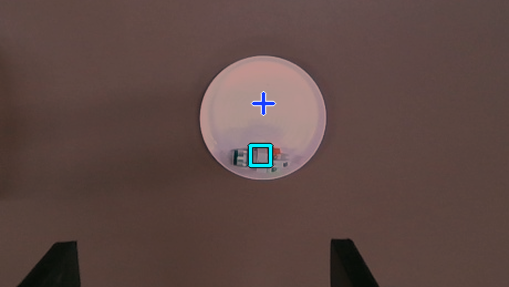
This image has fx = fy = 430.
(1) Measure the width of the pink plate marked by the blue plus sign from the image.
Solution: 19 cm
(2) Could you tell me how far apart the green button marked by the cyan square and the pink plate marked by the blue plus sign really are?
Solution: 8 cm
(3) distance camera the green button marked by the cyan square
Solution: 62 cm
